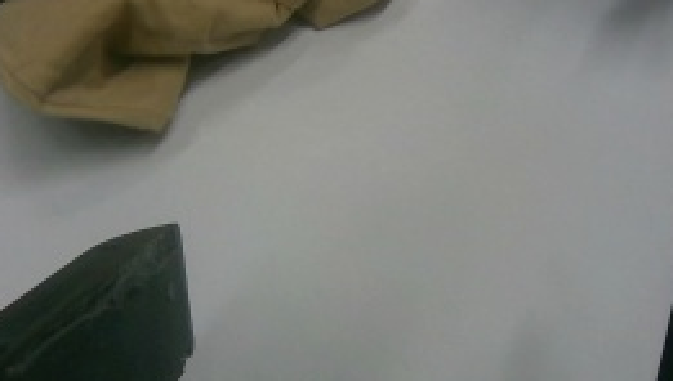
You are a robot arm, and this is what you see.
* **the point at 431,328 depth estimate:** 18.1 centimetres
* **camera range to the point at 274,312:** 18.8 centimetres
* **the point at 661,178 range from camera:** 22.1 centimetres
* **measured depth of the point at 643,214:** 20.9 centimetres
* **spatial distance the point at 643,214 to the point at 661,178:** 2.4 centimetres
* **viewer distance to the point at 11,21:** 22.7 centimetres
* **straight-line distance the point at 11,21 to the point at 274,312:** 14.7 centimetres
